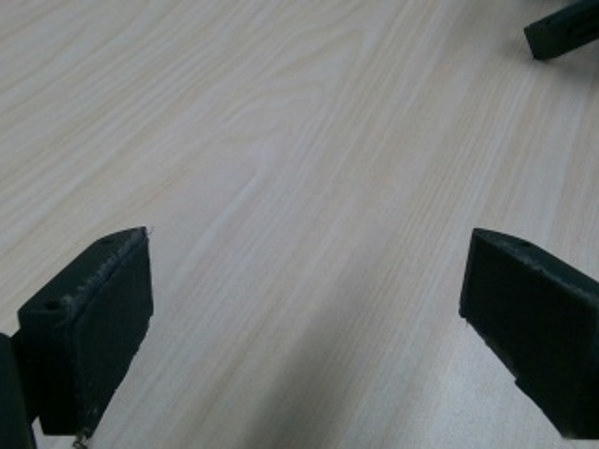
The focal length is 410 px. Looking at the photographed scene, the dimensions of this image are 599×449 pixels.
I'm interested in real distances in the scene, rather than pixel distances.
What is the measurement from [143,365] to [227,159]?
96mm

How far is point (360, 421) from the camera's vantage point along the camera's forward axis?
0.445 ft

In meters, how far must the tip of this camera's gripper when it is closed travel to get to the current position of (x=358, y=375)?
0.057

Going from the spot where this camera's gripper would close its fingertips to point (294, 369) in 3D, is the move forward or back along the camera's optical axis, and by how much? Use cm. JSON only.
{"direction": "forward", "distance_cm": 2.8}

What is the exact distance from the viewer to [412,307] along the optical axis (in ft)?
0.521

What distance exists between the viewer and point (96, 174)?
0.176m

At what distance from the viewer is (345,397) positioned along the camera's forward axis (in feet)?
0.456

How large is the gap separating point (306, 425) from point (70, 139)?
16.2 cm

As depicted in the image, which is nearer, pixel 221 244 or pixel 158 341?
pixel 158 341

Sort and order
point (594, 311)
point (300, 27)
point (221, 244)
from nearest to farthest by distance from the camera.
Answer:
point (594, 311), point (221, 244), point (300, 27)

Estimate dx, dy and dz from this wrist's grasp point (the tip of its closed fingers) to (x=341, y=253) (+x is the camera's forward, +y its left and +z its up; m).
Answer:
(0.054, -0.015, -0.004)

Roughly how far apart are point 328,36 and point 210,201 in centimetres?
13.6

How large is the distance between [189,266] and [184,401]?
49 millimetres

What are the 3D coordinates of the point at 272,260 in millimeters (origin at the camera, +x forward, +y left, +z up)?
(163, 11, -15)

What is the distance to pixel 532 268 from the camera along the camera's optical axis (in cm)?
7.9

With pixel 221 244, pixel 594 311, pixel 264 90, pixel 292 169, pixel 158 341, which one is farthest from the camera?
pixel 264 90

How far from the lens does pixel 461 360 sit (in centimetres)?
15.0

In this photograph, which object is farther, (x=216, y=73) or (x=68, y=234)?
(x=216, y=73)

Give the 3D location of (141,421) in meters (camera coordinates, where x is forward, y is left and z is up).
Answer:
(0.128, 0.051, -0.064)

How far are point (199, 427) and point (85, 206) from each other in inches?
3.98

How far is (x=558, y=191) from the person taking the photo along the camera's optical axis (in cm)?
19.7

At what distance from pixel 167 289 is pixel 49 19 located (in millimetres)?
195

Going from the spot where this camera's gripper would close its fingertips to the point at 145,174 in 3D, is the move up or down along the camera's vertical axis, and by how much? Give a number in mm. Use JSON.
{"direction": "up", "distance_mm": 30}

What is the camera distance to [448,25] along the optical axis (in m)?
0.263

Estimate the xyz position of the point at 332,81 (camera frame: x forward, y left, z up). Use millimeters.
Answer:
(223, -17, 78)

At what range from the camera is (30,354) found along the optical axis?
0.201 feet
